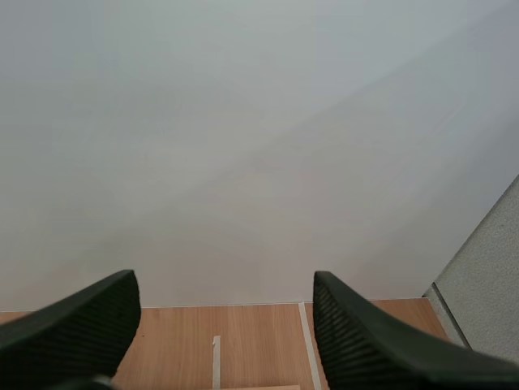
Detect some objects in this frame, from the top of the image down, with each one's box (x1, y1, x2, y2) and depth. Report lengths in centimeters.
1. white tape strip: [298, 302, 322, 390]; 58.6 cm
2. white tape strip: [212, 336, 221, 390]; 55.5 cm

